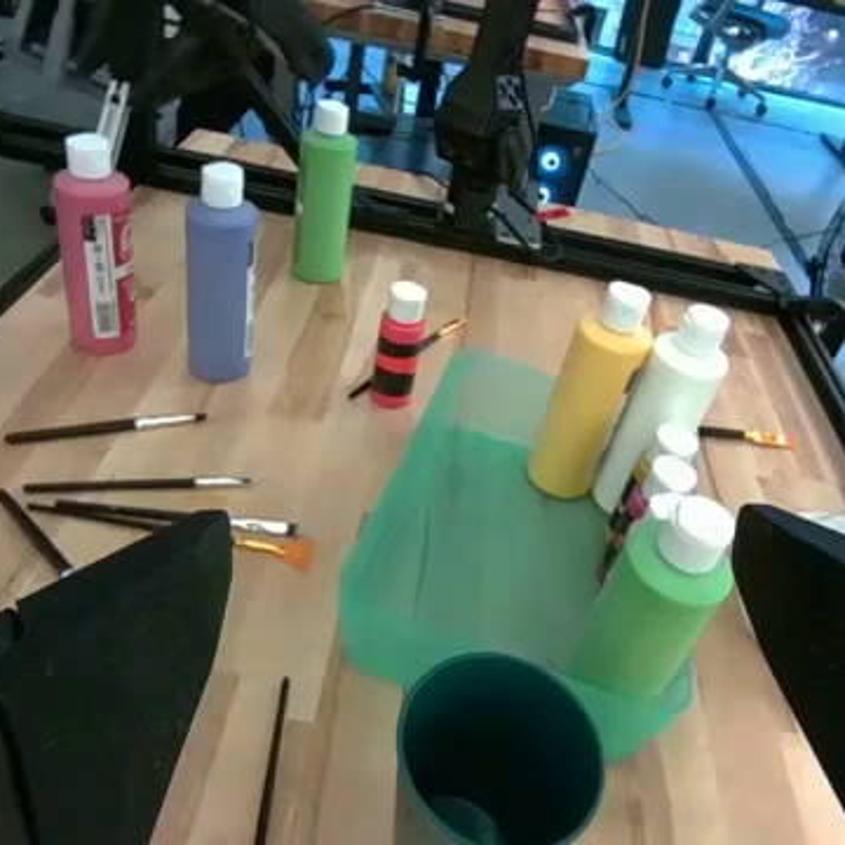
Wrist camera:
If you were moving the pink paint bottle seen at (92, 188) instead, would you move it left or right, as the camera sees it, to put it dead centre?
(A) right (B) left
(A) right
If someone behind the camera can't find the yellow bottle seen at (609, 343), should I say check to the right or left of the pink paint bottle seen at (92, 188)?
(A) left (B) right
(B) right
